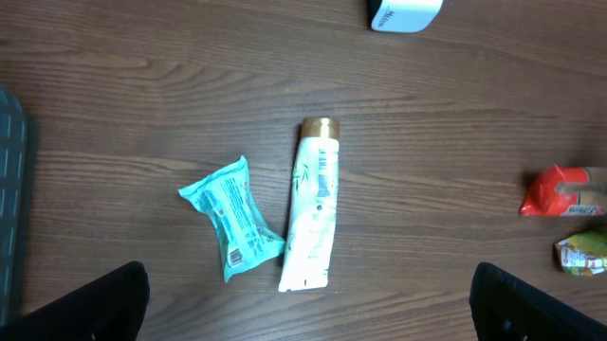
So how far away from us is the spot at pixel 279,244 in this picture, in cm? 37.0 centimeters.
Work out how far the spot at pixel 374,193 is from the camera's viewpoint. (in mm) 427 millimeters.
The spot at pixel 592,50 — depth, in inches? 21.4 inches.
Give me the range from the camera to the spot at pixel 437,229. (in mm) 443 millimeters.
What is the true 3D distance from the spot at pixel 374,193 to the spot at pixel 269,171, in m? 0.147 meters.
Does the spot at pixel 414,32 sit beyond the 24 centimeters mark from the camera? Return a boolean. True
